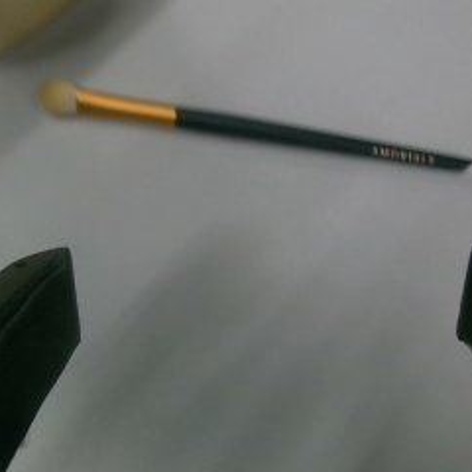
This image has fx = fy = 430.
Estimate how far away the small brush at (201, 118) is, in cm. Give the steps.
Actual span ~ 14.9 cm
Opposite edges: (40, 95), (439, 152)
Span in pixels = sqrt((439 - 40)**2 + (152 - 95)**2) = 403 px
Depth = focal length * actual span / span in pixels = 430 * 14.9 / 403 = 15.9 cm
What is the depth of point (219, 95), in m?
0.159
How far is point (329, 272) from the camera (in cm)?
15.2
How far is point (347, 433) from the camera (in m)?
0.144
